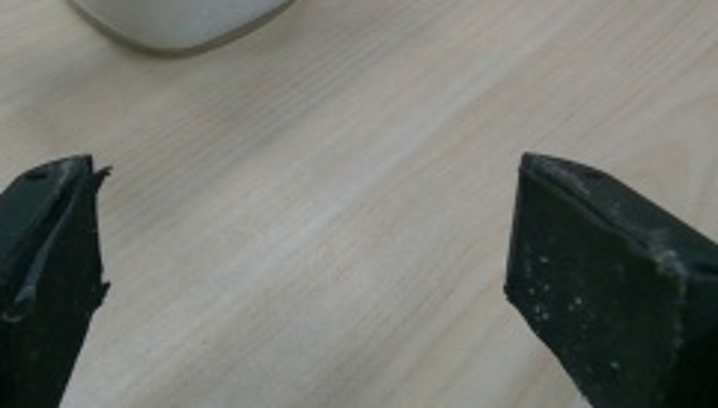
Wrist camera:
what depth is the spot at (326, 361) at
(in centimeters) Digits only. 13.4
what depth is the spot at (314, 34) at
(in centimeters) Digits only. 19.4
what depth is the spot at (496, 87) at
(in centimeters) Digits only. 19.2
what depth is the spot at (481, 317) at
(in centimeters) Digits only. 14.6
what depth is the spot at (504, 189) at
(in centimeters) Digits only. 16.9
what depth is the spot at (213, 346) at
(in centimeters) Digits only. 13.1
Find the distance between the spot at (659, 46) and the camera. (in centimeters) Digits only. 21.5
